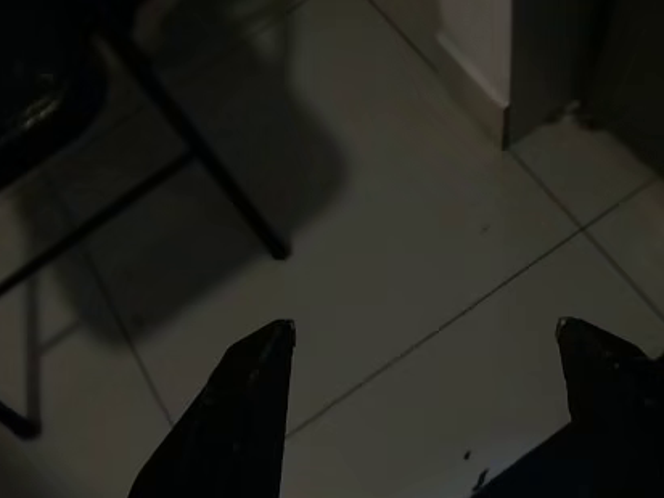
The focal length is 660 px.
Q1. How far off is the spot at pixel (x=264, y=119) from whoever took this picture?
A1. approx. 98.6 cm

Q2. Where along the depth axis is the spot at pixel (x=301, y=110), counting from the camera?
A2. approx. 97.8 cm

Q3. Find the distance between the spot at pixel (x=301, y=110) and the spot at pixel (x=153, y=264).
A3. approx. 30.8 cm

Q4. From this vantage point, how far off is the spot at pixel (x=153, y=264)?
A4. approx. 94.4 cm

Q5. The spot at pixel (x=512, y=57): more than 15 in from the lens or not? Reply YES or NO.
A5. YES

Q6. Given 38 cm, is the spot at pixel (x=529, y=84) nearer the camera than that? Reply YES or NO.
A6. NO

